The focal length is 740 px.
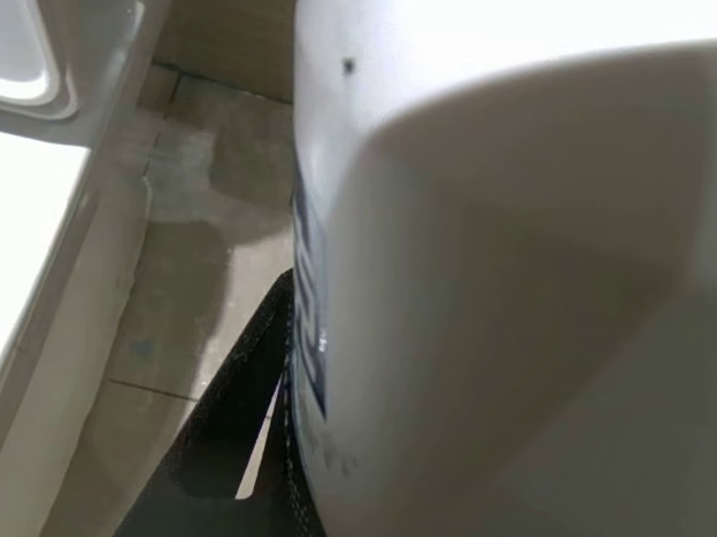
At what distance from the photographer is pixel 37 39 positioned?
1.004 feet

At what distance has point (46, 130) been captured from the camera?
36.5cm

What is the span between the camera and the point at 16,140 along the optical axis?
0.362 meters

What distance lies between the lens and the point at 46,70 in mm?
320

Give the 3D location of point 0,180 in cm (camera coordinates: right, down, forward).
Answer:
(-16.4, -4.0, 35.7)

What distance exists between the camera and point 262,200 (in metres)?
0.891

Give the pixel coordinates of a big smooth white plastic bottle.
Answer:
[664,292]

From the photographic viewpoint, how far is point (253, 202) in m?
0.888

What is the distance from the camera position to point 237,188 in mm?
892

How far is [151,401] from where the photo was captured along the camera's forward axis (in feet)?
2.519
